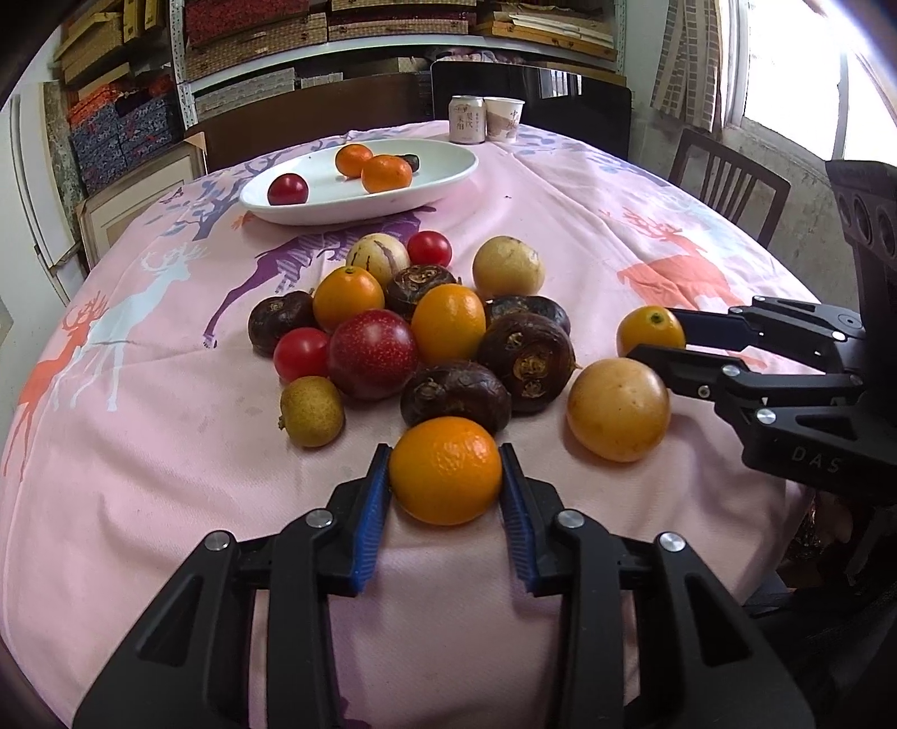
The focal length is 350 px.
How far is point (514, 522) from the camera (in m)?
0.088
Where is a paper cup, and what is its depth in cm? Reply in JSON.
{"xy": [503, 112], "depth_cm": 46.6}
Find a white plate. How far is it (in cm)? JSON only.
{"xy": [328, 208], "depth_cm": 23.4}
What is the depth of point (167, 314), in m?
0.202
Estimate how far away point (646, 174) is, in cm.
39.7
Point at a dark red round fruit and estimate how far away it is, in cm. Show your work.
Location: (371, 355)
Edge pixels: (328, 370), (414, 341)
Apparent size = √((414 − 328)² + (370 − 341)²) = 91 px
Physical size ≈ 3.7 cm
Distance = focal length × physical size / apparent size = 350 × 3.7 / 91 = 14.2 cm
